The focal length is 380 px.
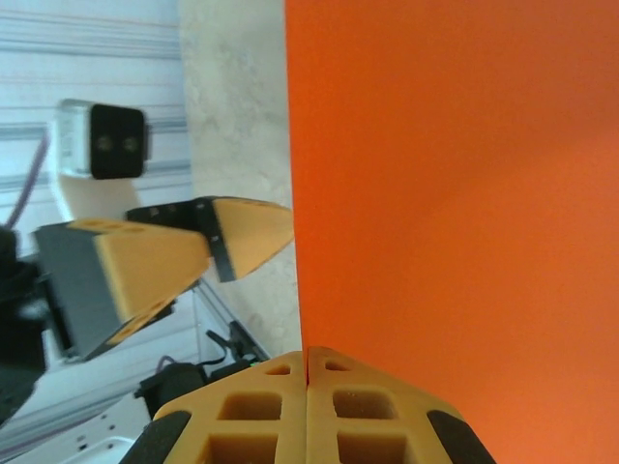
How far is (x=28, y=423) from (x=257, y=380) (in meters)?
0.809

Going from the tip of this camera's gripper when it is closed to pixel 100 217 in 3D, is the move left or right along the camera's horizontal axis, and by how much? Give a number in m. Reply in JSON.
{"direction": "left", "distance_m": 0.116}

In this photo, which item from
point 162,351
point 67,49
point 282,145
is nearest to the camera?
point 282,145

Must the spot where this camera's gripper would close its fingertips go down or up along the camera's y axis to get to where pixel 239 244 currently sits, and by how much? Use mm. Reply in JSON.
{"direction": "up", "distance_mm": 24}

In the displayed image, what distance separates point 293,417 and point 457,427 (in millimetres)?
26

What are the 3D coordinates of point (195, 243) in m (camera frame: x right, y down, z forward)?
(-0.047, 0.006, 0.160)

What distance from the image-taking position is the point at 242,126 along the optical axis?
0.432m

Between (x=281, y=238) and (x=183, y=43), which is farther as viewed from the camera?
(x=183, y=43)

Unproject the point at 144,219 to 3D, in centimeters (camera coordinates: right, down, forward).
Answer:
(-9.7, -0.6, 22.6)

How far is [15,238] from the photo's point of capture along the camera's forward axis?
0.762 feet

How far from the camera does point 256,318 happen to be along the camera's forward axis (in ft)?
1.672

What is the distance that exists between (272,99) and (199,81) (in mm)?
208

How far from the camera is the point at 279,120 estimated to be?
0.363 metres

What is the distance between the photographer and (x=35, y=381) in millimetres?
259

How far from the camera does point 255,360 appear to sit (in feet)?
1.692

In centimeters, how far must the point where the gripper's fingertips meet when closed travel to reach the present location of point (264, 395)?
2.4

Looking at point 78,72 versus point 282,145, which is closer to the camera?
point 282,145

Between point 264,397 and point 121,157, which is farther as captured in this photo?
point 121,157

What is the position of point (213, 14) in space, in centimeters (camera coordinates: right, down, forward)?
(-11.0, -25.2, 44.3)

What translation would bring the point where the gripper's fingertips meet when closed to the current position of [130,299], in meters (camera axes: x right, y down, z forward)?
(-0.069, -0.007, 0.051)

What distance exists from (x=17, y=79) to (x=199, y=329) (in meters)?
0.515

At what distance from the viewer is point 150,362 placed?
2.511ft

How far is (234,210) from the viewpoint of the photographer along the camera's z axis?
25.2 cm

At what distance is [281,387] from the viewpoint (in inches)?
2.84

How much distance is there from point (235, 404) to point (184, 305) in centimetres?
75.0

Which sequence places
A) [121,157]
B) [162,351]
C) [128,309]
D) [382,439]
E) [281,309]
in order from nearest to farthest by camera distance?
[382,439]
[128,309]
[121,157]
[281,309]
[162,351]

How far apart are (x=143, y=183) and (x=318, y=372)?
0.624 m
